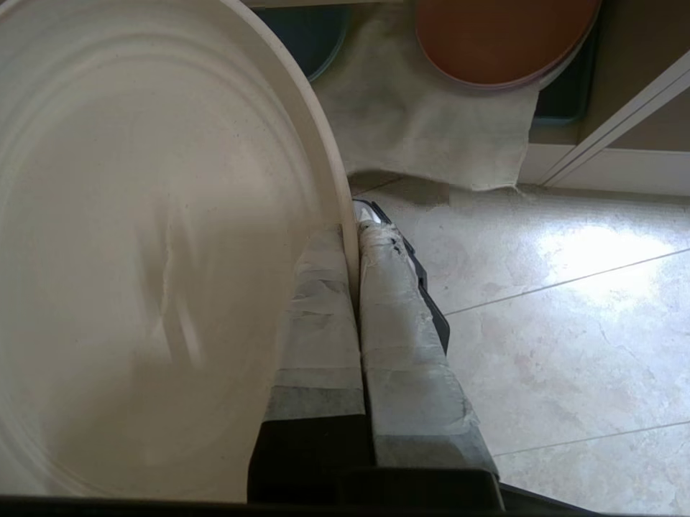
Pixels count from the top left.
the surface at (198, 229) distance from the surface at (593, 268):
1.004 m
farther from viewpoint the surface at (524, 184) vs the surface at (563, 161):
The surface at (524, 184)
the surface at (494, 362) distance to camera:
1.045 m
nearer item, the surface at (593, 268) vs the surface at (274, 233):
The surface at (274, 233)
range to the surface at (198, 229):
0.172 m
